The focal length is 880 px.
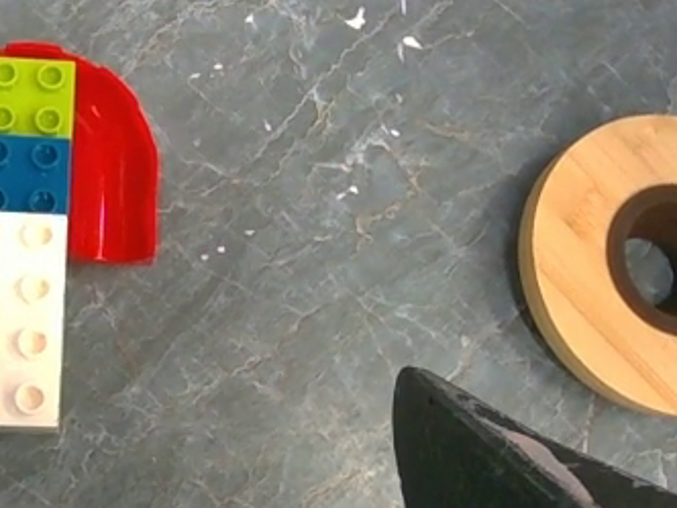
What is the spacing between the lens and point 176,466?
1.058 feet

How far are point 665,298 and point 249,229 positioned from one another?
0.18 metres

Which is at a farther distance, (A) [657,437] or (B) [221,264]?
(A) [657,437]

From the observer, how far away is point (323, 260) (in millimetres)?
359

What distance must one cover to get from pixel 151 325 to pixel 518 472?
0.806 ft

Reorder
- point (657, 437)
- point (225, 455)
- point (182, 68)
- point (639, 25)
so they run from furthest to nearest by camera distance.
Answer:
point (639, 25) → point (657, 437) → point (182, 68) → point (225, 455)

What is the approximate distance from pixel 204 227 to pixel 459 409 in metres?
0.23

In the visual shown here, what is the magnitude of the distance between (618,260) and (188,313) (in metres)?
0.17

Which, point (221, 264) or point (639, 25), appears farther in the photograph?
point (639, 25)

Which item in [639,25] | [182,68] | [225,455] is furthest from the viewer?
[639,25]

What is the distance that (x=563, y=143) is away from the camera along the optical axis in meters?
0.40

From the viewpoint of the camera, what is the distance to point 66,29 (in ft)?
1.15

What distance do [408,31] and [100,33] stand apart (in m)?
0.13

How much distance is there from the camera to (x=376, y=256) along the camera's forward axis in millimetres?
366

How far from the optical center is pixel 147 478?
0.32m

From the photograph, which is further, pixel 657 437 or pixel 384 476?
pixel 657 437

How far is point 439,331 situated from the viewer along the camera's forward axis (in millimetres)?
366

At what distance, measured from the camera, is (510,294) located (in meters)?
0.38

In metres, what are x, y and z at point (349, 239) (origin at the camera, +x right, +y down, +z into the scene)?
(0.003, -0.006, 0.364)

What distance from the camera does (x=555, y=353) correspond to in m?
0.38

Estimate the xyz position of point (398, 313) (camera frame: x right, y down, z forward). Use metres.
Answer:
(0.022, 0.024, 0.363)

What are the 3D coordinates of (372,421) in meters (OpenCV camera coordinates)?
(0.011, 0.065, 0.349)

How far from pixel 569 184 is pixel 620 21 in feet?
0.33
